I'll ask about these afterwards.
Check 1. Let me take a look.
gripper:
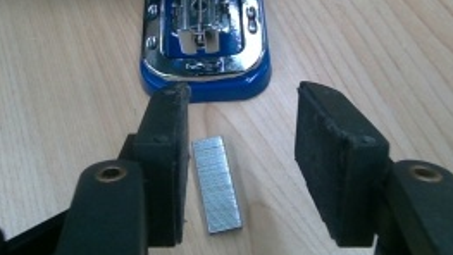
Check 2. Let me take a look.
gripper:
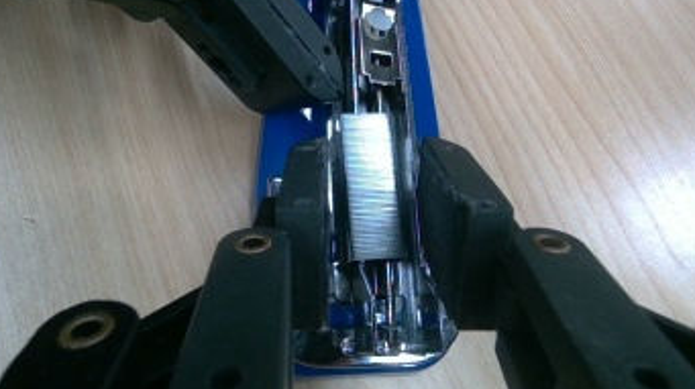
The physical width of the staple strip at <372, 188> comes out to 1 centimeter.
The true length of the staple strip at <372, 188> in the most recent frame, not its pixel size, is 3 centimeters.
